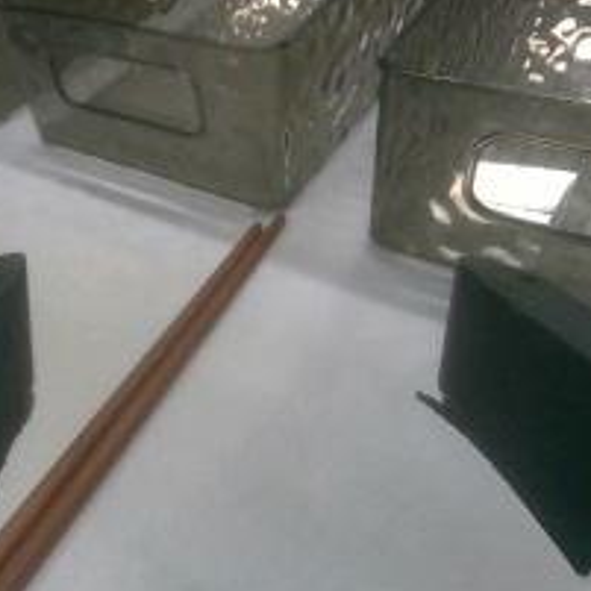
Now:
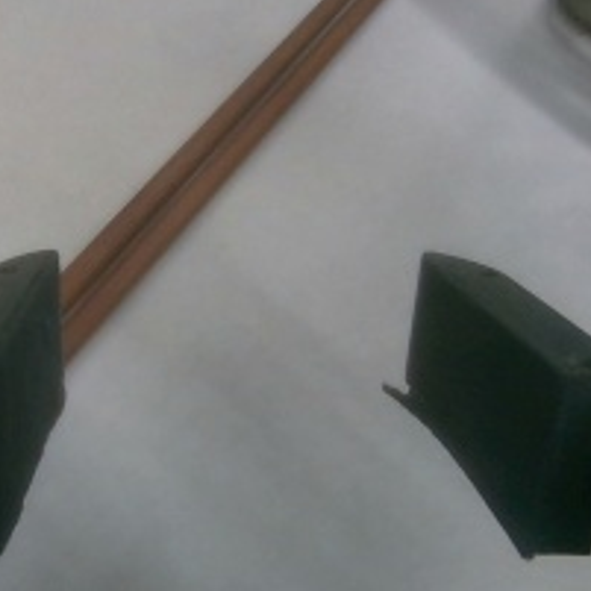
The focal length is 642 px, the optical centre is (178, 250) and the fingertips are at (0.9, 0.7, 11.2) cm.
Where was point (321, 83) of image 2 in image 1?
[220, 324]
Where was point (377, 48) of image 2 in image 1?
[256, 295]
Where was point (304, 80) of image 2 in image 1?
[207, 325]
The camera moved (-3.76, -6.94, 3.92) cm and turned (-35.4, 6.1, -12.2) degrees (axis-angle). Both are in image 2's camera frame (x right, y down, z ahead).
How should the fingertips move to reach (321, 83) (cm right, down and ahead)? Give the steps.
Same point in image 1: (220, 324)
Lens distortion: small
Without the rotation = (220, 324) rotated by (35.4, -6.1, 12.2) degrees = (179, -99)
Parallax in y = -99 - 83 = -182 px
Pixels from centre = -99 - 250 = -349 px
Depth = (focal length * move down - pixels from centre * move ahead) / parallax = (642 * (-6.94) - (-349) * 3.92) / (-182) = (-4455.48 - (-1368.08)) / (-182) = -3087.4 / (-182) = 17.0 cm
Right of the camera = (x - centre x) * depth / focal length = (321 - 178) * 17.0 / 642 = 3.8 cm
Down from the camera = (y - centre y) * depth / focal length = (83 - 250) * 17.0 / 642 = -4.4 cm
Offset = (right, down, depth) - fingertips = (3.8, -4.4, 17.0) - (0.9, 0.7, 11.2) = (2.9, -5.1, 5.8) cm
Is that point where the fingertips would close? no
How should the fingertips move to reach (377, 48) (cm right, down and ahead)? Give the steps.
Same point in image 1: (256, 295)
Lens distortion: small
Without the rotation = (256, 295) rotated by (35.4, -6.1, 12.2) degrees = (227, -126)
Parallax in y = -126 - 48 = -174 px
Pixels from centre = -126 - 250 = -376 px
Depth = (focal length * move down - pixels from centre * move ahead) / parallax = (642 * (-6.94) - (-376) * 3.92) / (-174) = (-4455.48 - (-1473.92)) / (-174) = -2981.56 / (-174) = 17.1 cm
Right of the camera = (x - centre x) * depth / focal length = (377 - 178) * 17.1 / 642 = 5.3 cm
Down from the camera = (y - centre y) * depth / focal length = (48 - 250) * 17.1 / 642 = -5.4 cm
Offset = (right, down, depth) - fingertips = (5.3, -5.4, 17.1) - (0.9, 0.7, 11.2) = (4.4, -6.1, 5.9) cm
Is that point where the fingertips would close? no
